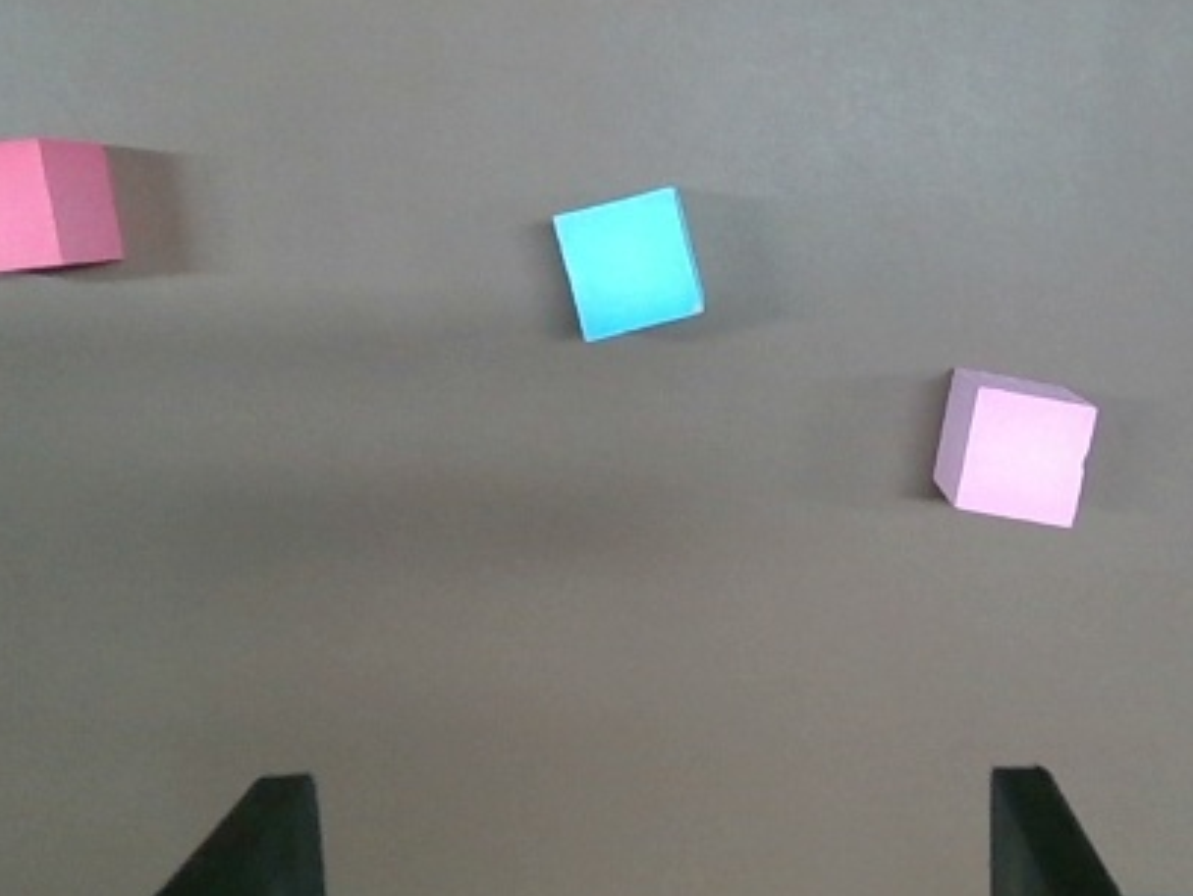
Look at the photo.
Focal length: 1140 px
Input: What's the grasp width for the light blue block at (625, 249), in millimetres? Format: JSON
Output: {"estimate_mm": 59}
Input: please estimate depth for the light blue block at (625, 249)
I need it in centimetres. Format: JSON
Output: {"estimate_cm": 53.3}
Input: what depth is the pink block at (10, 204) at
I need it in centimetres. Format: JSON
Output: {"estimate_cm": 51.6}
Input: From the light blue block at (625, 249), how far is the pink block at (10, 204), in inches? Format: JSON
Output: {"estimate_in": 11.1}
